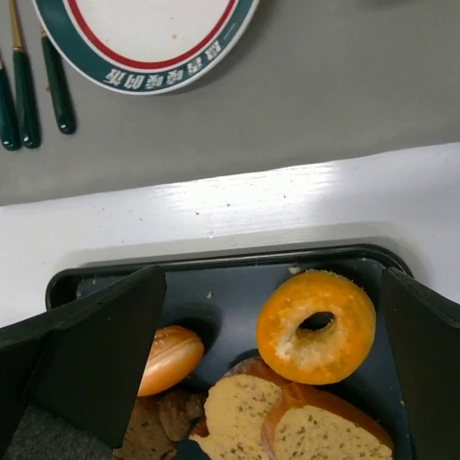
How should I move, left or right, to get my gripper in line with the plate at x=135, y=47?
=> left
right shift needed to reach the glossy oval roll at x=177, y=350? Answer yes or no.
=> No.
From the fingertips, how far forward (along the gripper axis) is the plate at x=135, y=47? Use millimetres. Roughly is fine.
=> 218
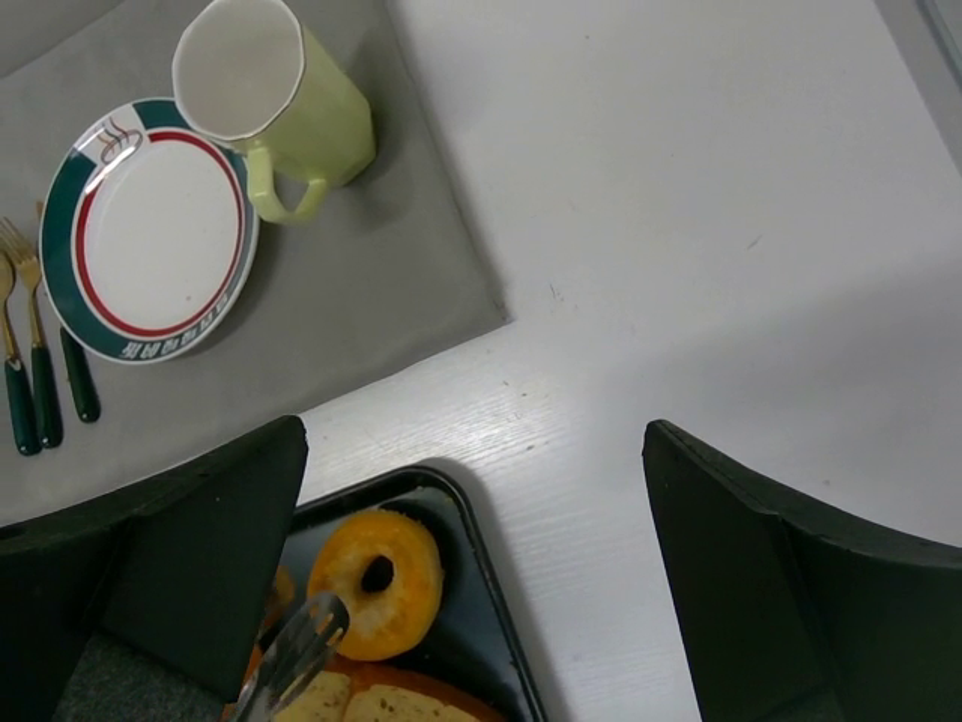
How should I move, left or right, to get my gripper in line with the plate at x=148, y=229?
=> left
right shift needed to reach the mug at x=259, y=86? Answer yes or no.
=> No.
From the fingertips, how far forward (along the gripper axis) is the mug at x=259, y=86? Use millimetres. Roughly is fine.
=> 252
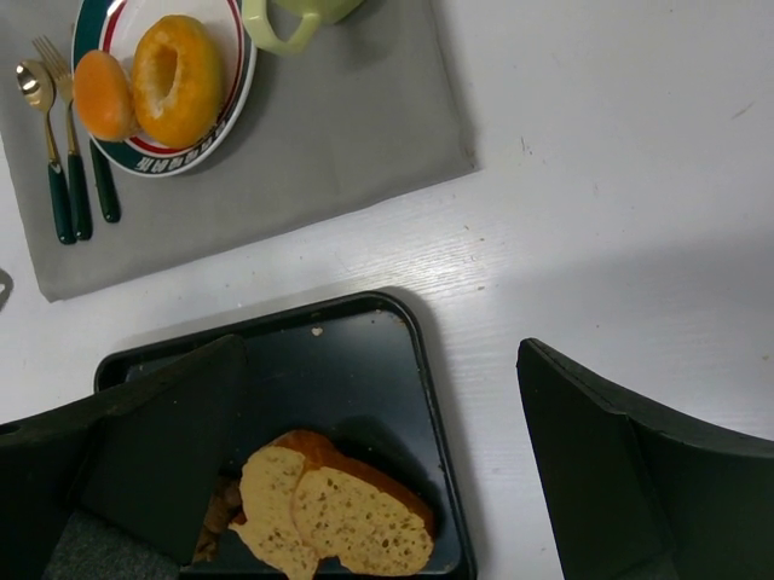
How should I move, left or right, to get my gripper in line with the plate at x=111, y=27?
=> left
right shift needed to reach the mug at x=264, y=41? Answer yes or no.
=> No.
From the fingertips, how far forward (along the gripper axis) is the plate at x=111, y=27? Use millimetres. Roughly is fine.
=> 366
